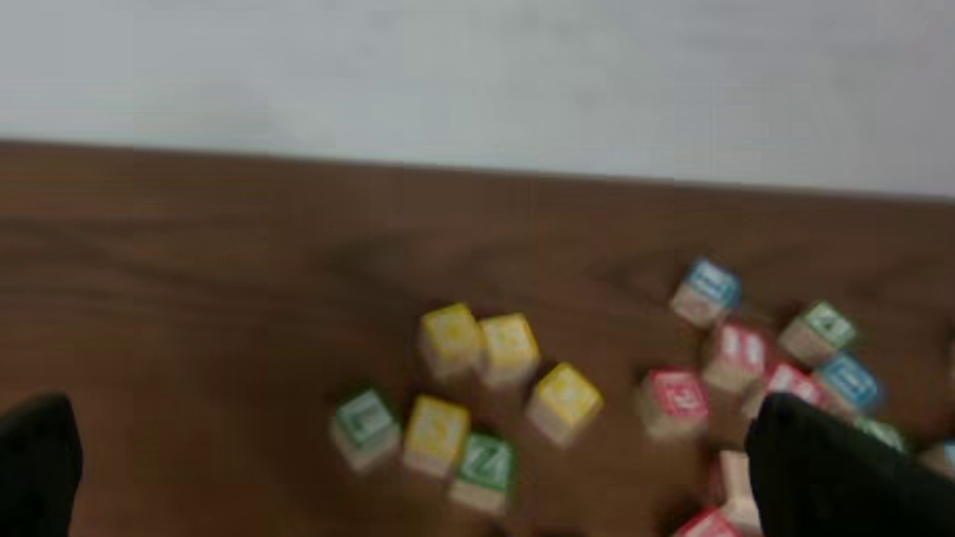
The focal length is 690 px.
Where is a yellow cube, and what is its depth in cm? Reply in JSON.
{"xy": [510, 337], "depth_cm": 43.5}
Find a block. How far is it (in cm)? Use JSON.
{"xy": [560, 411], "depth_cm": 40.5}
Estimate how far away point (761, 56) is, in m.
0.498
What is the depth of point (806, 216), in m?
0.576
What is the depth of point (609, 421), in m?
0.434
